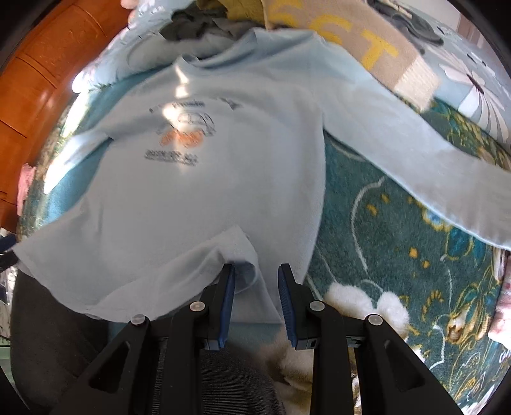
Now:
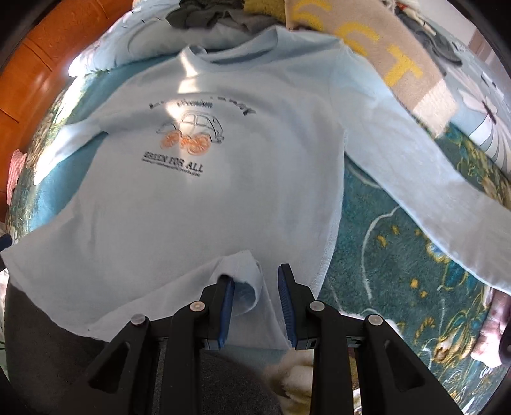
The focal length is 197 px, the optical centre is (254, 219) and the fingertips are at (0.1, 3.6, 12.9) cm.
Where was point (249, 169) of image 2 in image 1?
[239, 155]
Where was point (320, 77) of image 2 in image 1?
[300, 69]
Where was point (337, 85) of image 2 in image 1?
[317, 74]
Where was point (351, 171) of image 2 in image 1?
[334, 148]
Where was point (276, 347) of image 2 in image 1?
[270, 321]
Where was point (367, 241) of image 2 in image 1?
[356, 210]
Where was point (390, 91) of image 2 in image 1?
[369, 74]
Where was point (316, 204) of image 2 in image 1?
[301, 180]
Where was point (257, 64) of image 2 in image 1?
[242, 65]
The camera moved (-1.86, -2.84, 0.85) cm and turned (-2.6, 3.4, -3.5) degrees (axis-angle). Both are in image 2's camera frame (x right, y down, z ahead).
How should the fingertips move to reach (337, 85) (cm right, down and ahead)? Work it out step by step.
In image 1: (317, 74)
Lens distortion: too large to triangulate
Estimated depth ≈ 17.5 cm
Right of the camera ≈ 9.7 cm
Down from the camera ≈ -15.6 cm
Offset = (right, down, depth) − fingertips = (9.7, -15.6, 17.5) − (0.1, 3.6, 12.9) = (9.6, -19.2, 4.6) cm
If I closed now, would that point be between the fingertips? no
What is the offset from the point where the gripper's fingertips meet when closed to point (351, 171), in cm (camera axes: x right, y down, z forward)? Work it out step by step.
In image 1: (334, 148)
Lens distortion: too large to triangulate
Estimated depth ≈ 16.2 cm
Right of the camera ≈ 8.9 cm
Down from the camera ≈ -4.4 cm
Offset = (right, down, depth) − fingertips = (8.9, -4.4, 16.2) − (0.1, 3.6, 12.9) = (8.8, -8.0, 3.3) cm
If I closed now, would that point be between the fingertips? no
